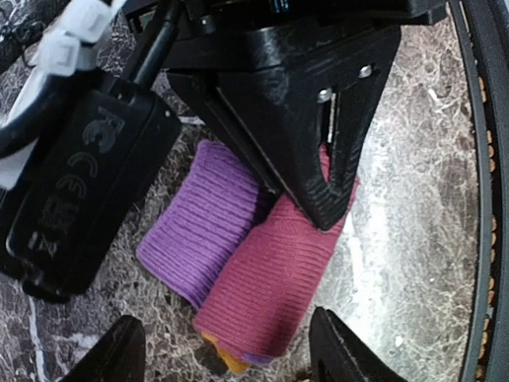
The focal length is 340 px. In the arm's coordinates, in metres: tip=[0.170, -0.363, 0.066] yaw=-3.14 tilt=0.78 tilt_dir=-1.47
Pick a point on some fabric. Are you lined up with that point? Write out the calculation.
Fabric: pixel (254, 307)
Where the gripper would land if it went straight down: (232, 317)
Offset right in the image ≈ 0.008 m
Offset up in the image ≈ 0.003 m
Image right, in the arm's axes = (cos(yaw), sin(yaw)) = (cos(-3.14), sin(-3.14)) = (-1.000, -0.002)
Image up, in the arm's axes = (-sin(yaw), cos(yaw)) = (0.002, -1.000)
Move = offset right * image right + offset up * image up = 0.008 * (-1.000, -0.002) + 0.003 * (0.002, -1.000) = (-0.008, -0.003) m
New position = tip + move = (0.170, -0.363) + (-0.008, -0.003) = (0.162, -0.366) m
Distance to move = sqrt((-0.008)^2 + (-0.003)^2) = 0.009 m
Lined up (within 0.02 m)? 0.009 < 0.02, so yes
